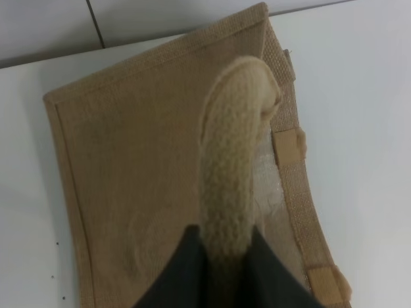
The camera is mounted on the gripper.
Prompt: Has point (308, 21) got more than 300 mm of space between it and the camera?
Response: Yes.

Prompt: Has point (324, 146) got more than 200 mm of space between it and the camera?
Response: Yes.

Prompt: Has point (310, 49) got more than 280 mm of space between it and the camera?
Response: Yes.

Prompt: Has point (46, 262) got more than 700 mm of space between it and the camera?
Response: No.

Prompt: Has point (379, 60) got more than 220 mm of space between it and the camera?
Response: Yes.

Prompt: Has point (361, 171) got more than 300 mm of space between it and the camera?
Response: Yes.

